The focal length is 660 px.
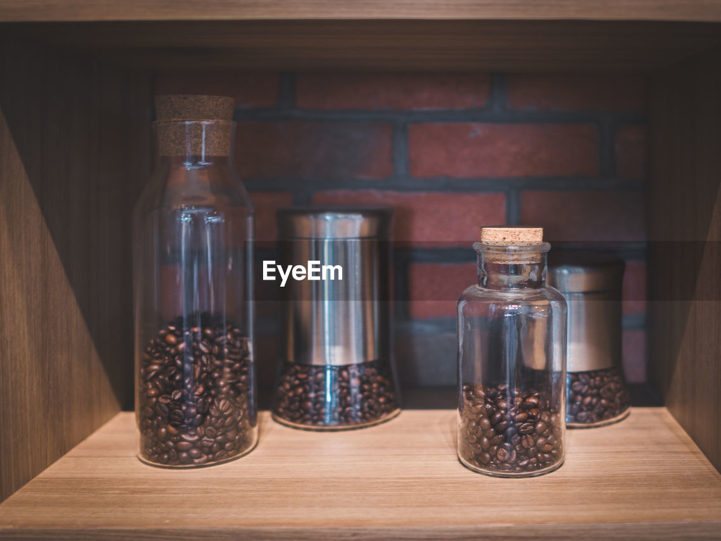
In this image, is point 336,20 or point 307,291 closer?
point 336,20

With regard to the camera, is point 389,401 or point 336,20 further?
point 389,401

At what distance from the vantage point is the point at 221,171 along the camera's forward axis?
67 cm

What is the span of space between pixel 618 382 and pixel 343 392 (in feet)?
1.04

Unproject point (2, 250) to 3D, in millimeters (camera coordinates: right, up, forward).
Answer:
(-308, 17, 569)

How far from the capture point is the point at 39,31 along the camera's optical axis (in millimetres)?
577

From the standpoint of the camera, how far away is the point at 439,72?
0.86 m

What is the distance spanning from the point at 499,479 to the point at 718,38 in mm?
450

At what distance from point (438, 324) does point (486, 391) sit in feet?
0.90

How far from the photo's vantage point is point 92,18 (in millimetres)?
539

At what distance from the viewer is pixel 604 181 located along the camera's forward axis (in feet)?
2.91

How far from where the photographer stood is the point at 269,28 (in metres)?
0.57

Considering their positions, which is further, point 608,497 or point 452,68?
point 452,68

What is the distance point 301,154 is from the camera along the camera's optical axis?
89cm

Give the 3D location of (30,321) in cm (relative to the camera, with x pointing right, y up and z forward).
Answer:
(-31, -5, 61)

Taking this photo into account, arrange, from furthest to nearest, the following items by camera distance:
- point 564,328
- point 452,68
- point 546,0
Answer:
point 452,68 > point 564,328 > point 546,0

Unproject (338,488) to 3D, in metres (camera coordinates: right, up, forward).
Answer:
(-0.02, -0.20, 0.59)

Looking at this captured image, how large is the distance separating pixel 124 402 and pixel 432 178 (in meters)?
0.49

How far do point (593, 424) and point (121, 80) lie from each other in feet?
2.24

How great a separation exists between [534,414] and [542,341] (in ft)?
0.25

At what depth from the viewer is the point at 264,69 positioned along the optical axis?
32.2 inches

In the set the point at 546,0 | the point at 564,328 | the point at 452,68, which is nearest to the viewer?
the point at 546,0

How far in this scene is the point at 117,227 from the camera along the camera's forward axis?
786 mm
